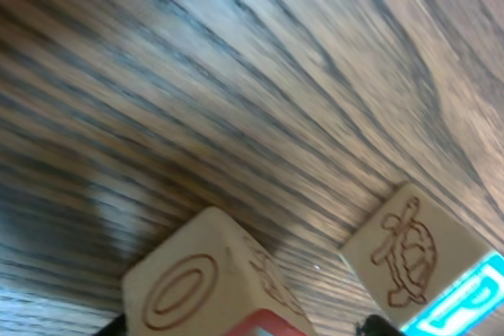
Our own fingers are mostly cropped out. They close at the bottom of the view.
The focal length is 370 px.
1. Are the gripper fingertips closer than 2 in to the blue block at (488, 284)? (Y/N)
N
